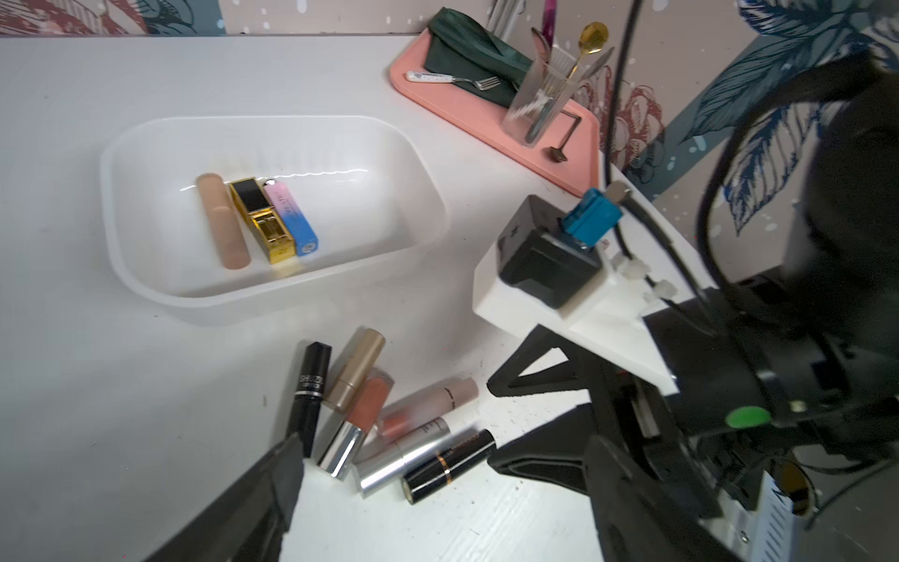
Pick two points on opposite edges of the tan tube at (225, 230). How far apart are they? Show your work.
True span ≈ 9.1 cm
Edges: (207, 173), (238, 269)
Span in pixels = √((238 - 207)² + (269 - 173)²) = 101 px
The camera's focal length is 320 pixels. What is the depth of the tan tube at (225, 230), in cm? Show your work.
Distance from the camera = focal length · true span / span in pixels = 320 · 9.1 / 101 = 28.8 cm
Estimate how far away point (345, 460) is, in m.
0.224
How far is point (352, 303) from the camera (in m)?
0.297
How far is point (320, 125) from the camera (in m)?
0.312
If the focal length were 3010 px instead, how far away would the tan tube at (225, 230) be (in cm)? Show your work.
Distance from the camera = focal length · true span / span in pixels = 3010 · 9.1 / 101 = 271.2 cm
